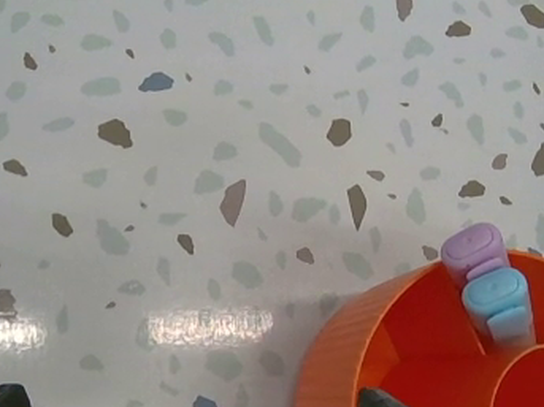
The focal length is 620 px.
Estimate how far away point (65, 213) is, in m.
0.319
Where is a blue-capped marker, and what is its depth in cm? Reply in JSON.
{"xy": [497, 300], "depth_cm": 22.7}
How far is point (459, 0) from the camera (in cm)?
39.7
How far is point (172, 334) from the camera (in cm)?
32.2
